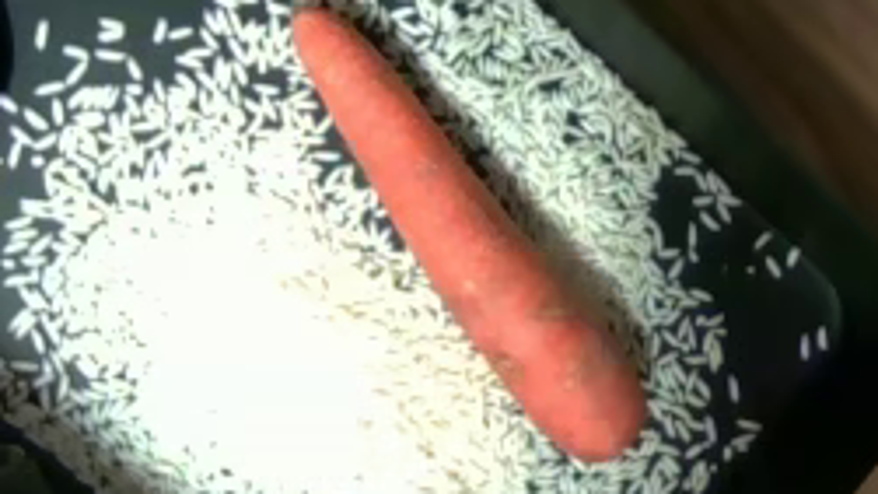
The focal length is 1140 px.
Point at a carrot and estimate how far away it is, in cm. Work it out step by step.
Location: (536, 338)
Endpoints: (294, 15), (625, 450)
Size in pixels = √((625 − 294)² + (450 − 15)²) = 547 px
True size ≈ 13.6 cm
Depth = focal length × true size / size in pixels = 1140 × 13.6 / 547 = 28.3 cm
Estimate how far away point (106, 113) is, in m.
0.285
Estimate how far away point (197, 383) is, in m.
0.288
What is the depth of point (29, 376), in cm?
28.1
